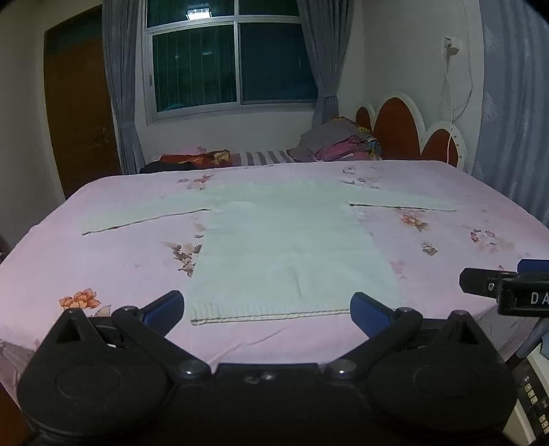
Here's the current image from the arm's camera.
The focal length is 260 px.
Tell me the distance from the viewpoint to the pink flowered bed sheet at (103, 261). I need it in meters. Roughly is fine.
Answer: 0.43
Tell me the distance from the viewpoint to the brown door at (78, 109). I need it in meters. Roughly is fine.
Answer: 1.64
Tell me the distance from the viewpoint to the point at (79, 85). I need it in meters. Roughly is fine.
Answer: 1.53
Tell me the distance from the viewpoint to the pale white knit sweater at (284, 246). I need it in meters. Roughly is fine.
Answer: 0.46
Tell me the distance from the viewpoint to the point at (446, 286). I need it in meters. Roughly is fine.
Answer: 0.34
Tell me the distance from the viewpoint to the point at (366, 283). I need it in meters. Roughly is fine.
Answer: 0.36
